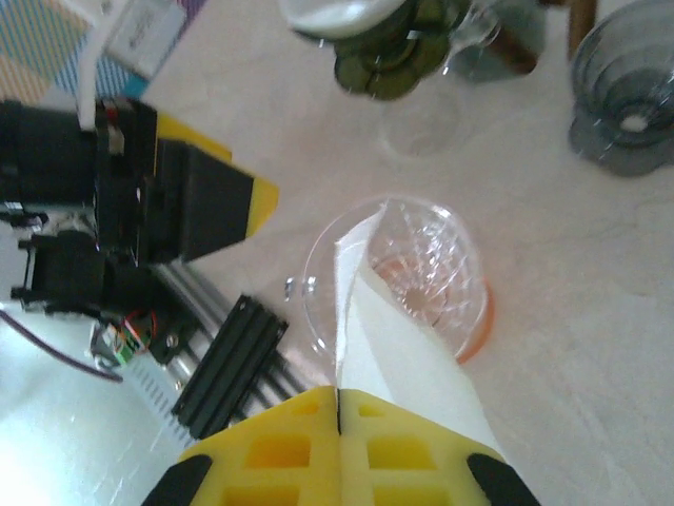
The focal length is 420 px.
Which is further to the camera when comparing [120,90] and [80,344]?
[120,90]

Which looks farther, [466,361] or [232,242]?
[466,361]

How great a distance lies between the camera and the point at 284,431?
70 mm

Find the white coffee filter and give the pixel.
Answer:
(395, 338)

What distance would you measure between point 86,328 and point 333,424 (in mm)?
590

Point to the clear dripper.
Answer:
(421,265)

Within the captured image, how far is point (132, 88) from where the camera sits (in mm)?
678

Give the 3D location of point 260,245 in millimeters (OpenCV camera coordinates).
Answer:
(-81, -11, 469)

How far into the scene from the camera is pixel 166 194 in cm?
19.9

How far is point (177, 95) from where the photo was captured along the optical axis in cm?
59.1

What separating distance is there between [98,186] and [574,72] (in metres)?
0.313

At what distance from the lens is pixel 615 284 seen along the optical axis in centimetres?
32.1

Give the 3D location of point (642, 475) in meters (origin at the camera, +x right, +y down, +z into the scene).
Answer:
(0.218, 0.155, 0.289)

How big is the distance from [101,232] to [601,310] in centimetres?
35.0

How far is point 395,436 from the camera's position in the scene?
0.228 ft

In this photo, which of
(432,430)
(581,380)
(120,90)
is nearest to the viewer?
(432,430)

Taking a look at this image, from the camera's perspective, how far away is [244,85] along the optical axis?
0.539 m

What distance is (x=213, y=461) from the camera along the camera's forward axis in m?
0.061

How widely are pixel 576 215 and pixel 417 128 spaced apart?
17.1 cm
